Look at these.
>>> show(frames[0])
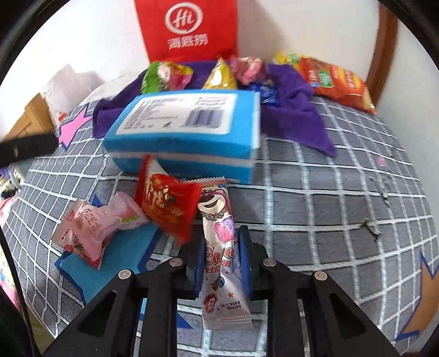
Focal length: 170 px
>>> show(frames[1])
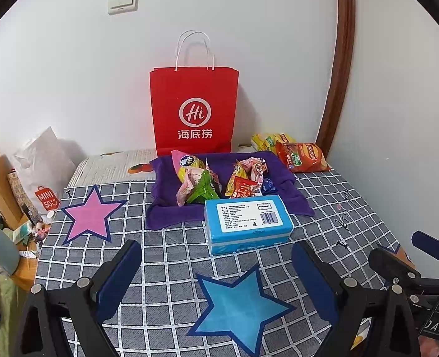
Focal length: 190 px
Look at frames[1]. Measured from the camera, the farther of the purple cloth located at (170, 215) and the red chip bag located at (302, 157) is the red chip bag.
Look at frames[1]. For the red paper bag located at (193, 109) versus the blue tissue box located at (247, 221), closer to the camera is the blue tissue box.
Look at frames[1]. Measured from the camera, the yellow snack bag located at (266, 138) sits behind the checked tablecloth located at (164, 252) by 11.8 inches.
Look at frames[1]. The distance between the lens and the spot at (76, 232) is 12.7 inches.
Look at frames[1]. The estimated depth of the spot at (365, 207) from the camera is 17.9 inches.
